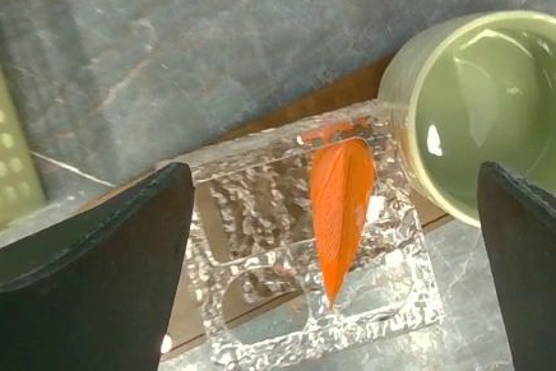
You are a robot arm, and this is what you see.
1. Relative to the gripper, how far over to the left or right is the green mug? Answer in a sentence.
The arm's lateral step to align the jaws with the green mug is 9.4 cm right.
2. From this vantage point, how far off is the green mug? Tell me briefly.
The depth of the green mug is 31.2 cm.
